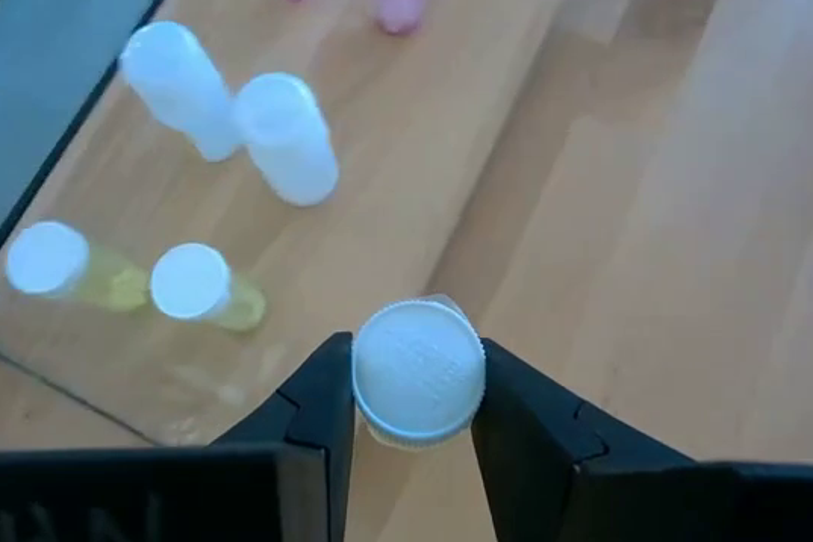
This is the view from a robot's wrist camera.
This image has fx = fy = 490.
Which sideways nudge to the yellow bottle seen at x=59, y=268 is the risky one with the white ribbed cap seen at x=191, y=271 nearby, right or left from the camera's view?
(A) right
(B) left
A
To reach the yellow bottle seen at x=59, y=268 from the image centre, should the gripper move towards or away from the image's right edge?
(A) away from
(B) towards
A
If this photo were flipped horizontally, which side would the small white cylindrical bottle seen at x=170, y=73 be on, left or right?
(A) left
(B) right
B
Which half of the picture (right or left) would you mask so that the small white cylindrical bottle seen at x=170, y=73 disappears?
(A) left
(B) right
A
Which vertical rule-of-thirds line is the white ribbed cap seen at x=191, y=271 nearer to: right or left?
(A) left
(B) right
A
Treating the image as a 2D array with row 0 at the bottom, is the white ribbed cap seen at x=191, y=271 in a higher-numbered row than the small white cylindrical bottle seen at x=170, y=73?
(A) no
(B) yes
A
